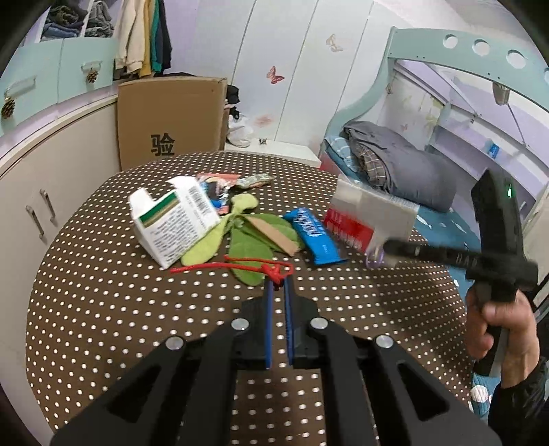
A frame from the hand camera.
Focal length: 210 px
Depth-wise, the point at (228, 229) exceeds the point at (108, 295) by 8.2 centimetres.
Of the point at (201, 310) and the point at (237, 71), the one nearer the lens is the point at (201, 310).
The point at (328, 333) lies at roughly 6.8 centimetres from the camera.
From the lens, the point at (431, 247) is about 14.3 centimetres away.
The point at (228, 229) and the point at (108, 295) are 13.9 centimetres apart.
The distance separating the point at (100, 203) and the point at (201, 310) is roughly 21.2 centimetres.
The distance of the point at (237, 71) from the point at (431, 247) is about 150.8 centimetres.
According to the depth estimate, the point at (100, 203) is 21.0 centimetres from the camera.
